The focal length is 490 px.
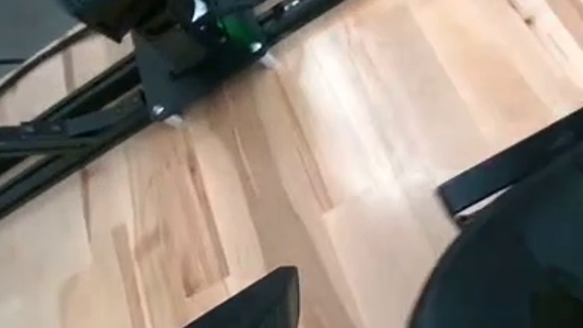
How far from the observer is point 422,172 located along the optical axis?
0.350 meters

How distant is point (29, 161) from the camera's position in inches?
21.55

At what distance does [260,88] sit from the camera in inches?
17.88

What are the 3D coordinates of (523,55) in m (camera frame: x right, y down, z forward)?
(0.168, -0.080, 0.343)

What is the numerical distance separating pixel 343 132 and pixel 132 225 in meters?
0.214

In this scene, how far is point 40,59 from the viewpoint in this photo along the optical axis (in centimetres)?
63.2

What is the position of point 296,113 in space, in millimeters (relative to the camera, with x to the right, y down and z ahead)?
(6, -42, 425)

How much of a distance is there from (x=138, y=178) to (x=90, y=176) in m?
0.064

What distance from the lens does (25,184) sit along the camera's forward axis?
1.764 ft

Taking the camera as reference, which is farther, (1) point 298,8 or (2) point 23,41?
(2) point 23,41

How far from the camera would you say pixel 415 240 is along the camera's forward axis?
0.335 metres

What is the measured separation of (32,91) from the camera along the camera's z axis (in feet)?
2.027

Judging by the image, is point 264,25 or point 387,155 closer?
point 387,155

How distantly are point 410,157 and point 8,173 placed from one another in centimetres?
42.4

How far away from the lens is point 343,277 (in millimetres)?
352

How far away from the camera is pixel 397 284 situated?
33.0cm

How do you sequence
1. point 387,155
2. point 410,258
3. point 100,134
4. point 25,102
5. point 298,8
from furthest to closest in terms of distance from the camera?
1. point 25,102
2. point 100,134
3. point 298,8
4. point 387,155
5. point 410,258

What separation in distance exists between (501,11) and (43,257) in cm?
47.2

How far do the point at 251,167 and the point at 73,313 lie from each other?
0.690 feet

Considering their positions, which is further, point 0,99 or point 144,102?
point 0,99

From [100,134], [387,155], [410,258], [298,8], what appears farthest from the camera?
[100,134]

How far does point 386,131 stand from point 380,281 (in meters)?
0.115

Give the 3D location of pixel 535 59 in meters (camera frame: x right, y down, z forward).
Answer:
(0.175, -0.076, 0.338)
